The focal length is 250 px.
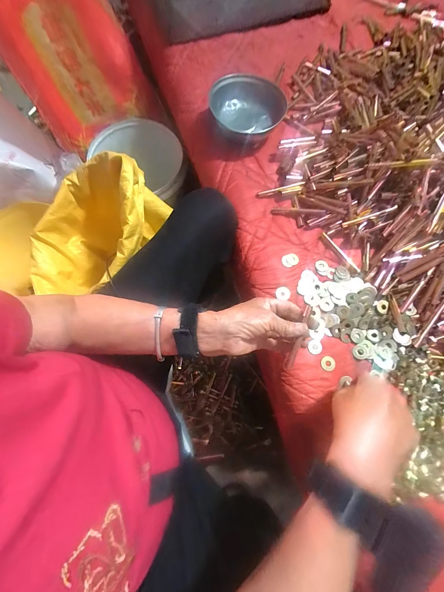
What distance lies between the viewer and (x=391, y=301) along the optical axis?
15.64 inches

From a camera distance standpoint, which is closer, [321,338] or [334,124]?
[321,338]

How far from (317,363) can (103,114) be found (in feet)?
2.775

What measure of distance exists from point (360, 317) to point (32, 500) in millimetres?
430

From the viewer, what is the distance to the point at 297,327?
0.327 meters

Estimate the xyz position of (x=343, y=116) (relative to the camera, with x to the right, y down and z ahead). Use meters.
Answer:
(0.237, -0.349, 0.488)

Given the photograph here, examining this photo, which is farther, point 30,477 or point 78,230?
point 78,230

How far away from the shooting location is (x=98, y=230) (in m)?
0.640

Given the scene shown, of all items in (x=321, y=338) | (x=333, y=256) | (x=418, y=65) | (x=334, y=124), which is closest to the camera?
(x=321, y=338)

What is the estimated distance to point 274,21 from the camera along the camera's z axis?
58.3 cm

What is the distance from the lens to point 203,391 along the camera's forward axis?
0.690 m

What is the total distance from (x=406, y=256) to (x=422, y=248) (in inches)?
1.00

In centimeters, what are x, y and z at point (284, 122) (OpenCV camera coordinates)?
(12.6, -34.8, 50.3)

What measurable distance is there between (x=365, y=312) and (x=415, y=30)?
0.697 metres

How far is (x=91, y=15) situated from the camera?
670 millimetres

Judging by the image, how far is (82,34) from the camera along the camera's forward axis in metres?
0.637

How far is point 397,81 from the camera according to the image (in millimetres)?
528

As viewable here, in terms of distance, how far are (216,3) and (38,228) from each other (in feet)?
1.966

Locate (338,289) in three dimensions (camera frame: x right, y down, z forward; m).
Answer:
(0.193, -0.010, 0.416)

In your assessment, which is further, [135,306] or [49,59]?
[49,59]

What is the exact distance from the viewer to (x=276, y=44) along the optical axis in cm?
58.1

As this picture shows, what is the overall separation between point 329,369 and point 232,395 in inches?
14.10

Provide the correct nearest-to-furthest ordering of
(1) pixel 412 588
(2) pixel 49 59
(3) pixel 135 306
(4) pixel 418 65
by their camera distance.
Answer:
(1) pixel 412 588
(3) pixel 135 306
(4) pixel 418 65
(2) pixel 49 59
